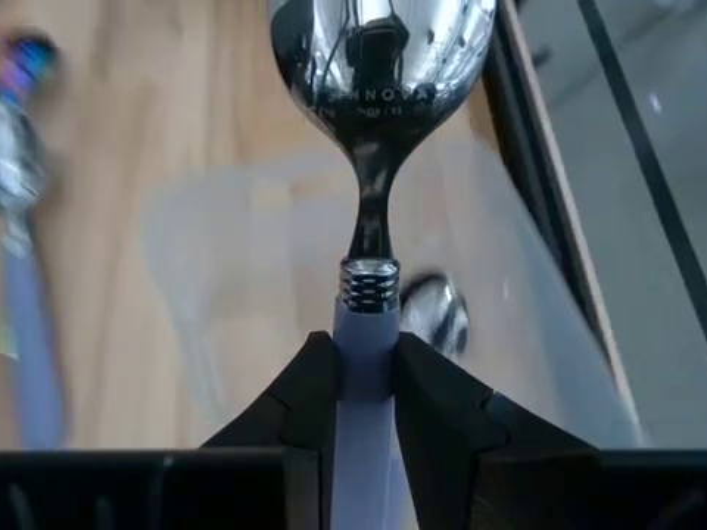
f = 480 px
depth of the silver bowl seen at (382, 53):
3.3 inches
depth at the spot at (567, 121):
60.1 inches
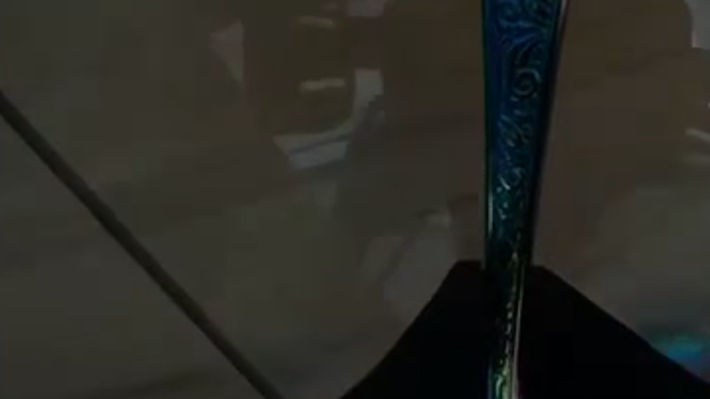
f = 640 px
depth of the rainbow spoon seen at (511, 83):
3.4 inches
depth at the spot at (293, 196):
7.4 inches
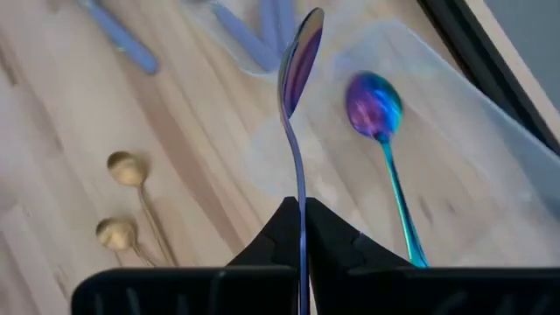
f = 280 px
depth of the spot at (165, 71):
11.6 inches
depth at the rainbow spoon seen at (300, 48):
5.2 inches
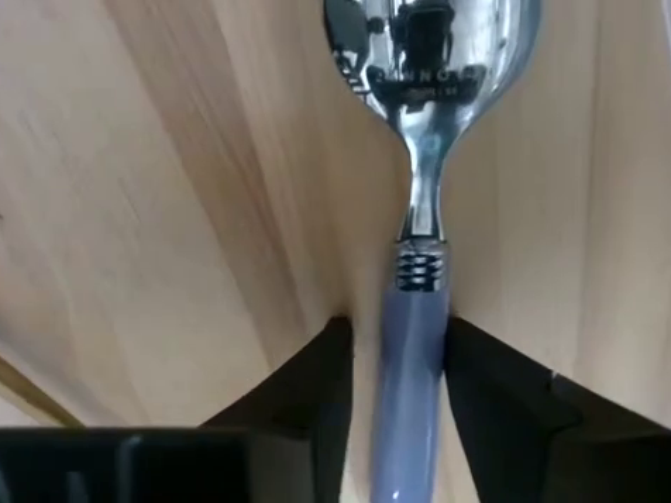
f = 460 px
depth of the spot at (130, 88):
3.1 inches
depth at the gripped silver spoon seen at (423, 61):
2.7 inches
